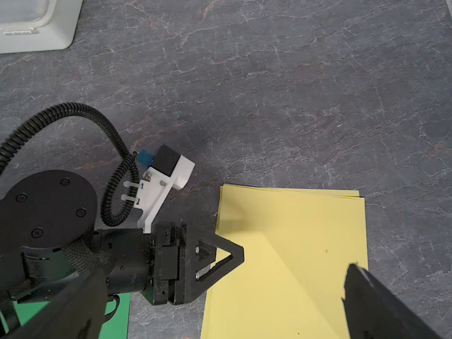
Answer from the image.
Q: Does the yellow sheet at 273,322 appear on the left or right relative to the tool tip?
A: Hmm, right.
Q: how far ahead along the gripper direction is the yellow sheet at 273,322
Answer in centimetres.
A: 13.7 cm forward.
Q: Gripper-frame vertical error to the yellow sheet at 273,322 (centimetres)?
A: Move 24.0 cm down.
